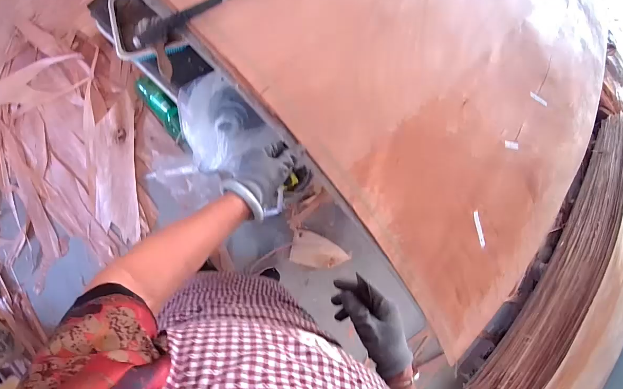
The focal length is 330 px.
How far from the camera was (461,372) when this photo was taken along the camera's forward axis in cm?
155.4

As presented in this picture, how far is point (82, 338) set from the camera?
0.172 meters

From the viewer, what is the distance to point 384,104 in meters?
0.520

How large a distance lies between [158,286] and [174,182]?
36.4 cm

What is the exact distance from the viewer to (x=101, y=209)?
1080mm

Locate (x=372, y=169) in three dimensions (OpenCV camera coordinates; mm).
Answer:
(97, -40, 512)

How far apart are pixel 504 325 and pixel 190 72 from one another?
2.087 meters

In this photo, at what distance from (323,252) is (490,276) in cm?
81.6

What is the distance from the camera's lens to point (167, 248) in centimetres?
30.3

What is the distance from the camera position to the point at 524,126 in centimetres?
65.6

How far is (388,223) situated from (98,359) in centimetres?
45.1

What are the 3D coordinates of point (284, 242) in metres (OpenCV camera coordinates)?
(-0.105, 0.190, 1.288)

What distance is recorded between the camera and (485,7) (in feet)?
2.088

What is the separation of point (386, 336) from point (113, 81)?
1.274m

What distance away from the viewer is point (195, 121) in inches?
22.72

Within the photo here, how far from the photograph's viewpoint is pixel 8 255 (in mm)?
948

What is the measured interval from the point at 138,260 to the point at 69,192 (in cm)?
110.6

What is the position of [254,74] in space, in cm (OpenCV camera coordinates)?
(-7.9, -18.2, 46.3)
